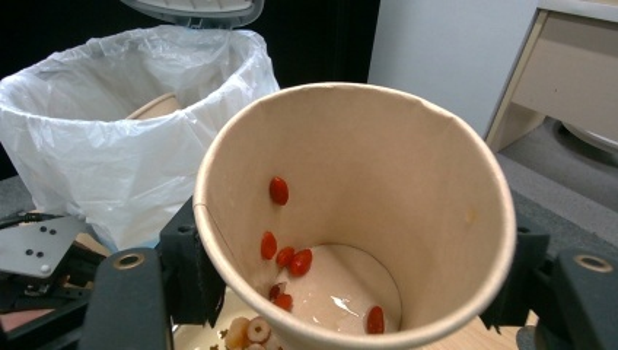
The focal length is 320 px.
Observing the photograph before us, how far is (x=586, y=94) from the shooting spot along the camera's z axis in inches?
44.13

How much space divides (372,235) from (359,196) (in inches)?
1.04

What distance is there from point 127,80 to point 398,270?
1.164 feet

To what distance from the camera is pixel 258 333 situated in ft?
0.724

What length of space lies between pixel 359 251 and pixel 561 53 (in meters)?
1.392

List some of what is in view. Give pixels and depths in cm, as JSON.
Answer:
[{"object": "tan paper cup", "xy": [365, 212], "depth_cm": 15.2}]

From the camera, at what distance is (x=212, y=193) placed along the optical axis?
0.255ft

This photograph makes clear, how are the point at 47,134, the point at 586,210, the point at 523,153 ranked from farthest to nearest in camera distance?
the point at 523,153
the point at 586,210
the point at 47,134

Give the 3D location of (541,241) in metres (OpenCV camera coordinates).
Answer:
(0.052, 0.015, 0.070)

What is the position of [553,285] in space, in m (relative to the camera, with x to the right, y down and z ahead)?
(0.050, 0.022, 0.064)

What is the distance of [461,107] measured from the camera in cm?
150.0

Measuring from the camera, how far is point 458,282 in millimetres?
79

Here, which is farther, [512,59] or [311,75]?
[311,75]

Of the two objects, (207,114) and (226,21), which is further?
(226,21)

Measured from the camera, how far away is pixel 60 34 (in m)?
1.010

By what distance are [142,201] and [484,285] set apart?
0.222 meters

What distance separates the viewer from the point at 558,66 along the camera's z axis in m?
1.149

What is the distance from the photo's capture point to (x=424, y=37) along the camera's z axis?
1.492 metres
